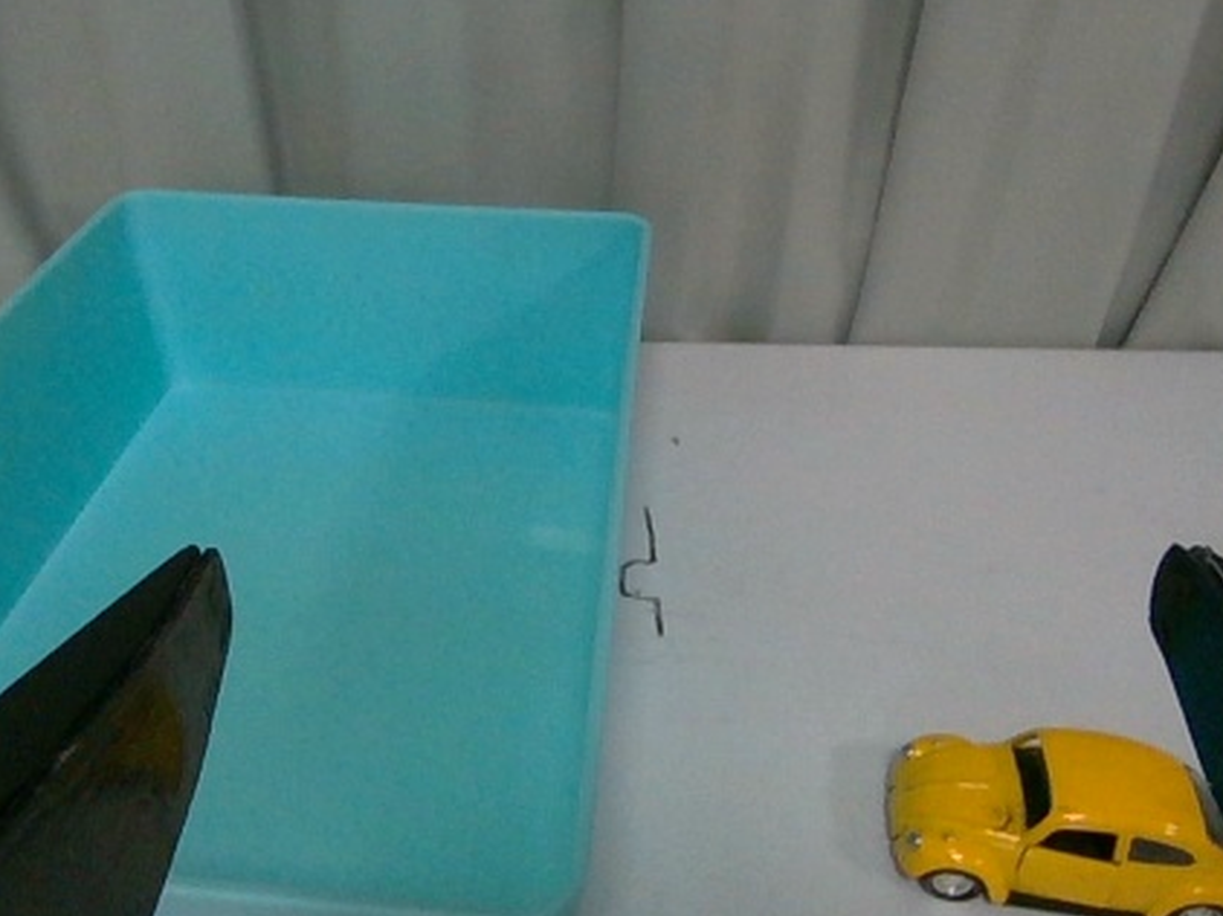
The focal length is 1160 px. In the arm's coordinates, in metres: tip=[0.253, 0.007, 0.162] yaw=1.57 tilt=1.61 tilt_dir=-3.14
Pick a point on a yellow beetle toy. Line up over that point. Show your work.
Yellow beetle toy: at (1073, 830)
Going straight down, the gripper lands: below the picture
Gap right in the picture ~ 0.138 m
Gap up in the picture ~ 0.138 m
Picture right, in the arm's axes = (cos(yaw), sin(yaw)) = (cos(1.57), sin(1.57)) = (0.001, 1.000)
Picture up, in the arm's axes = (-sin(yaw), cos(yaw)) = (-1.000, 0.001)
Move = gap right * picture right + gap up * picture up = 0.138 * (0.001, 1.000) + 0.138 * (-1.000, 0.001) = (-0.138, 0.138) m
New position = tip + move = (0.253, 0.007) + (-0.138, 0.138) = (0.115, 0.145) m
Length of the move = sqrt((-0.138)**2 + 0.138**2) = 0.195 m
Lined up already (within 0.02 m)? 0.195 >= 0.02, so no
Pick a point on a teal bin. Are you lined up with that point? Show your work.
Teal bin: at (372, 204)
Going straight down, the gripper lands: below the picture
Gap right in the picture ~ -0.092 m
Gap up in the picture ~ 0.391 m
Picture right, in the arm's axes = (cos(yaw), sin(yaw)) = (cos(1.57), sin(1.57)) = (0.001, 1.000)
Picture up, in the arm's axes = (-sin(yaw), cos(yaw)) = (-1.000, 0.001)
Move = gap right * picture right + gap up * picture up = -0.092 * (0.001, 1.000) + 0.391 * (-1.000, 0.001) = (-0.391, -0.092) m
New position = tip + move = (0.253, 0.007) + (-0.391, -0.092) = (-0.138, -0.085) m
Length of the move = sqrt((-0.391)**2 + (-0.092)**2) = 0.402 m
Lined up (within 0.02 m)? 0.402 >= 0.02, so no
